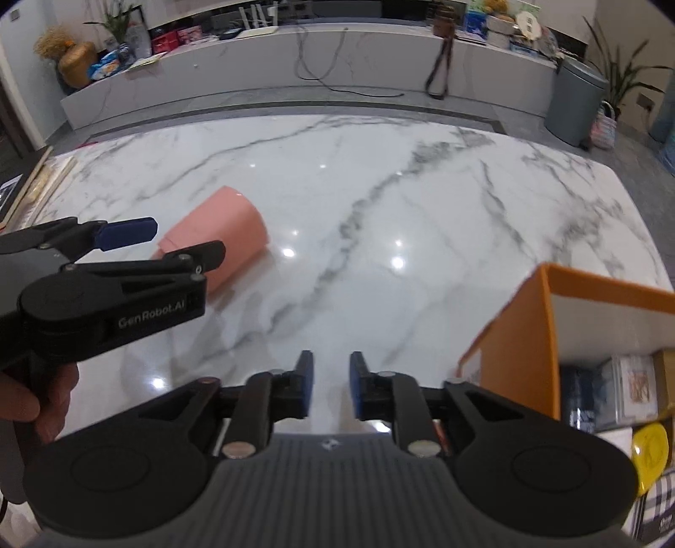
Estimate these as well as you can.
> From where this photo was taken, how far away is the orange box at (548, 329)? I need it in millimeters.
87 mm
> In this photo, does point (177, 459) lie less than 21 mm from the point the shot was taken from?
no
> Estimate, in the real 3D scene, the distance from the orange box at (548, 329) to point (442, 540). I need it in millimeters.
81 mm
> the camera and point (598, 252) less than 130 mm apart?
no
> Find the depth of point (92, 104). I need it in millimeters.
1446 mm
> From the camera, how far is point (442, 540)? I need it in millimeters.
32 mm
> Depth to point (472, 68), please. I need it in millimeters.
1134 mm
